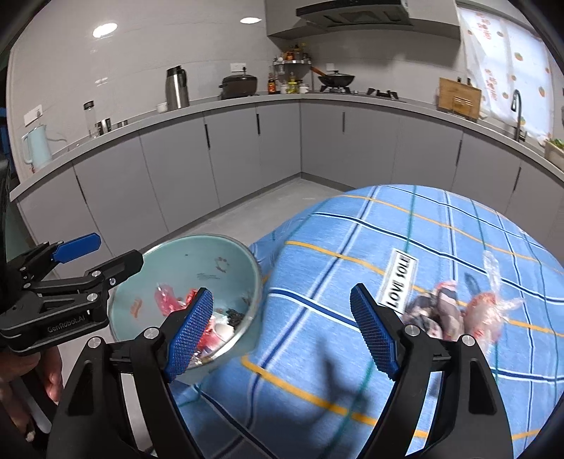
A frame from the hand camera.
Prompt: Distance of the tablecloth at 441,226 from the lens?
Response: Roughly 29.1 centimetres.

Prompt: Which of the point at 123,293 and the point at 285,62 is at the front, depth-wise?
Response: Pretty sure it's the point at 123,293.

Prompt: Is the point at 379,106 located more distant from the camera compared to the point at 357,144?
Response: no

